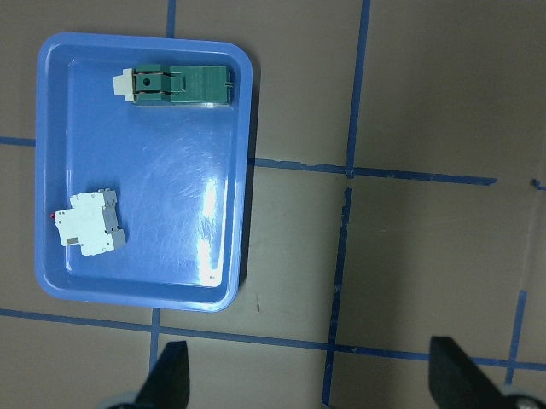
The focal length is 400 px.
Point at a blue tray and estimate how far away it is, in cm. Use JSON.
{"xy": [173, 161], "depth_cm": 51.3}
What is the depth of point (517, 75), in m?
0.483
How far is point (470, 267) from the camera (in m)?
0.512
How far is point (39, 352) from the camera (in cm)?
55.3
